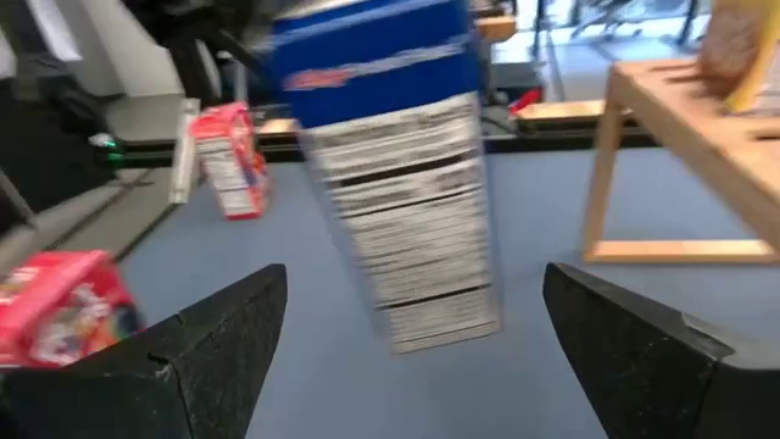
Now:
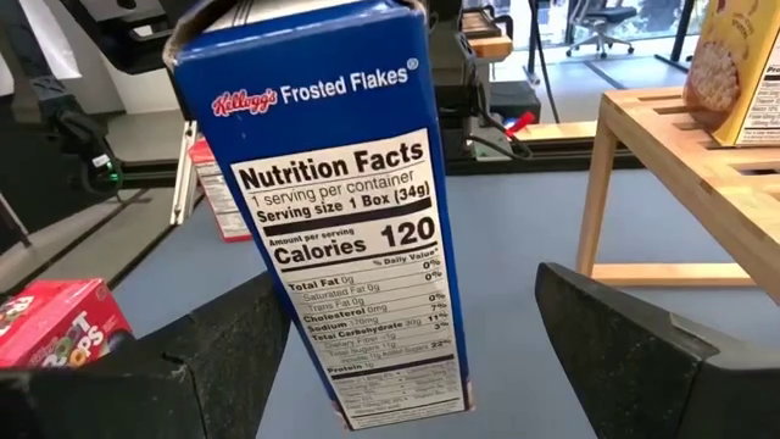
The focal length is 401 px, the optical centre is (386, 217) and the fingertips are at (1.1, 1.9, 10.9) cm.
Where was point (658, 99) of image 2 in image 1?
[671, 69]
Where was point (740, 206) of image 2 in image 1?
[754, 171]
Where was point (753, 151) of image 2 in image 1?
[766, 118]
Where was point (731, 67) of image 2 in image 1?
[749, 28]
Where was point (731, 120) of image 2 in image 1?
[746, 85]
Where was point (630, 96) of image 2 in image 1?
[643, 67]
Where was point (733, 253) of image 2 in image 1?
[744, 219]
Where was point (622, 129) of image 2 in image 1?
[632, 100]
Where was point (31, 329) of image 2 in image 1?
[35, 300]
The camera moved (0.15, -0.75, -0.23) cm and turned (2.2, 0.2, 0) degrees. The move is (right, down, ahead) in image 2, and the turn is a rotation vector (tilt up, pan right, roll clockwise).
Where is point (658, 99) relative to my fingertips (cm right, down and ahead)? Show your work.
Match in image 1: (671, 69)
Lens distortion: small, but the parallax is too slight for a reliable depth
Depth by eye ≈ 25.5 cm
Right of the camera ≈ 17.6 cm
Down from the camera ≈ -7.7 cm
From the fingertips = (right, down, depth) − fingertips = (17.6, -7.7, 25.5) − (1.1, 1.9, 10.9) = (16.5, -9.6, 14.6) cm
If I closed now, would that point be between the fingertips? no
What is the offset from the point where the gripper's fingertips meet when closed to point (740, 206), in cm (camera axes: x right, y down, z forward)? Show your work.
Match in image 1: (754, 171)
Lens distortion: small, but the parallax is too slight for a reliable depth
Depth by eye ≈ 15.0 cm
Right of the camera ≈ 13.5 cm
Down from the camera ≈ -0.4 cm
From the fingertips = (right, down, depth) − fingertips = (13.5, -0.4, 15.0) − (1.1, 1.9, 10.9) = (12.4, -2.3, 4.1) cm
If I closed now, would that point be between the fingertips? no
